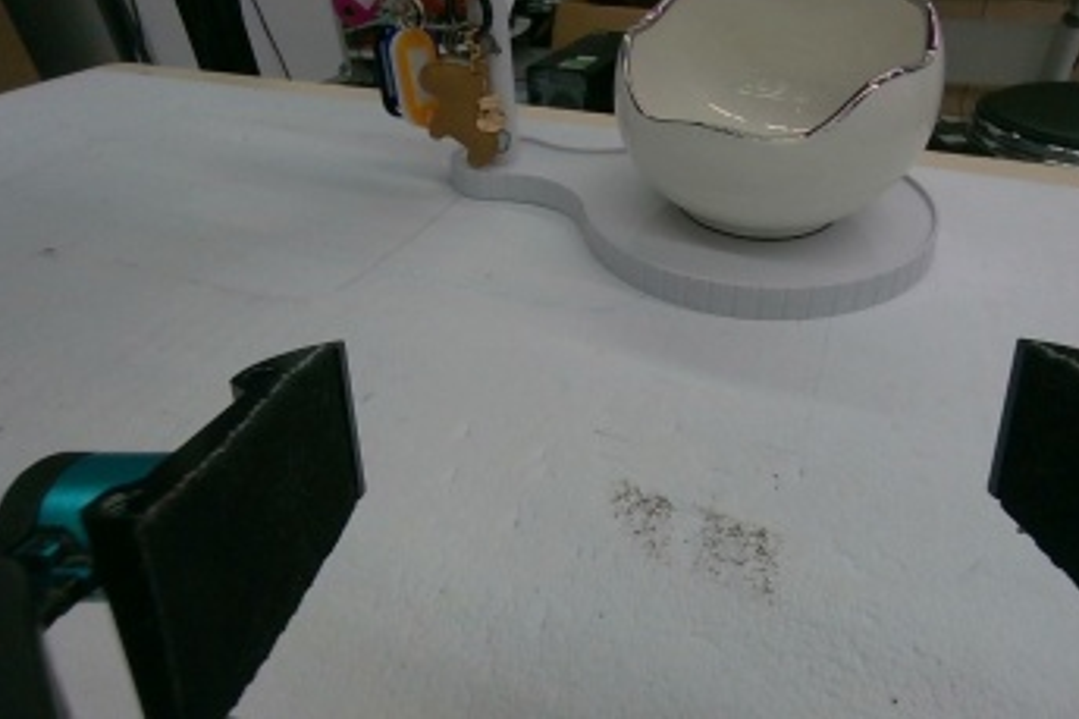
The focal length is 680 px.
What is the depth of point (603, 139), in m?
0.434
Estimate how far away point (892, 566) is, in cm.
18.3
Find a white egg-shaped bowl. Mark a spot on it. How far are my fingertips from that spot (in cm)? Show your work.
Where the fingertips would meet: at (655, 393), depth ≈ 11.2 cm
White egg-shaped bowl: at (779, 80), depth ≈ 33.2 cm
Ahead = object depth - fingertip depth = 33.2 - 11.2 = 22.0 cm
Right of the fingertips ≈ 7.9 cm
Down from the fingertips ≈ -13.7 cm
Total distance = √(ahead² + right² + down²) = √(22.0² + 7.9² + (-13.7)²) = 27.1 cm
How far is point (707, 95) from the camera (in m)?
0.332
